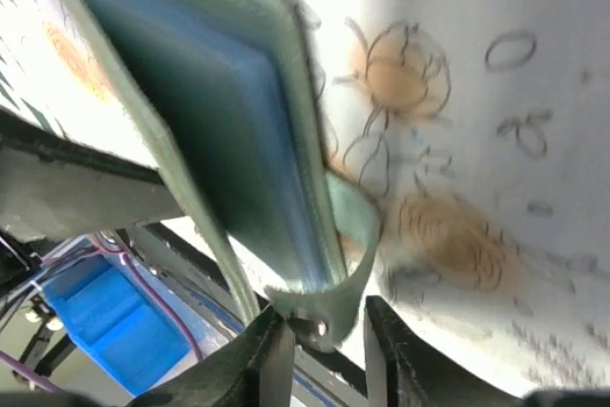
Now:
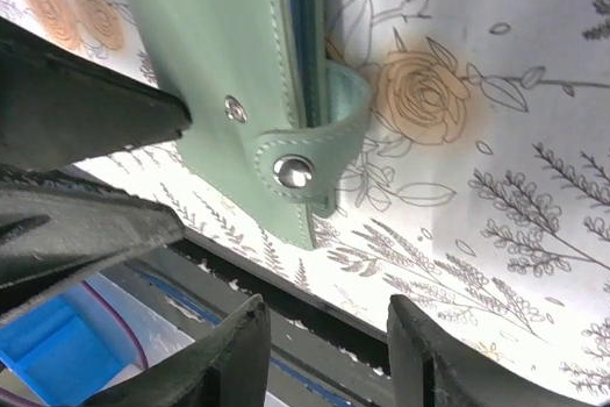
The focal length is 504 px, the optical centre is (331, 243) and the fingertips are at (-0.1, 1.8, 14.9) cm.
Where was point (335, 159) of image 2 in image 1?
[351, 310]
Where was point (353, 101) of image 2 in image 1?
[370, 227]
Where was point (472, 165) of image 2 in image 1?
[510, 318]
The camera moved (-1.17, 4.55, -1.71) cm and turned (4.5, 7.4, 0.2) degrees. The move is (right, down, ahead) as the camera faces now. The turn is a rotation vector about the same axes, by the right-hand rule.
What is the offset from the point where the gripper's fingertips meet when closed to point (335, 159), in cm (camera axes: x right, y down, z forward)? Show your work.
Same point in image 1: (351, 310)
Lens distortion: small
Without the rotation = (351, 310) rotated by (-4.5, -7.4, -0.2) degrees = (286, 351)
Disparity in y = 351 - 159 = 192 px
Pixels from centre = 351 - 243 = 108 px
Depth = (focal length * move down - pixels from centre * move ahead) / disparity = (504 * 4.55 - 108 * (-1.71)) / 192 = (2293.2 - (-184.68)) / 192 = 2477.88 / 192 = 12.9 cm
Right of the camera = (x - centre x) * depth / focal length = (335 - 331) * 12.9 / 504 = 0.1 cm
Down from the camera = (y - centre y) * depth / focal length = (159 - 243) * 12.9 / 504 = -2.2 cm
Offset = (right, down, depth) - fingertips = (0.1, -2.2, 12.9) - (-0.1, 1.8, 14.9) = (0.2, -4.0, -2.0) cm
Between the fingers? no
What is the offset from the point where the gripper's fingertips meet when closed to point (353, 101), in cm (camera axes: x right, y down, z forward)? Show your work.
Same point in image 1: (370, 227)
Lens distortion: small
Without the rotation = (370, 227) rotated by (-4.5, -7.4, -0.2) degrees = (305, 267)
Disparity in y = 267 - 101 = 166 px
Pixels from centre = 267 - 243 = 24 px
Depth = (focal length * move down - pixels from centre * move ahead) / disparity = (504 * 4.55 - 24 * (-1.71)) / 166 = (2293.2 - (-41.04)) / 166 = 2334.24 / 166 = 14.1 cm
Right of the camera = (x - centre x) * depth / focal length = (353 - 331) * 14.1 / 504 = 0.6 cm
Down from the camera = (y - centre y) * depth / focal length = (101 - 243) * 14.1 / 504 = -4.0 cm
Offset = (right, down, depth) - fingertips = (0.6, -4.0, 14.1) - (-0.1, 1.8, 14.9) = (0.7, -5.8, -0.8) cm
Between the fingers? no
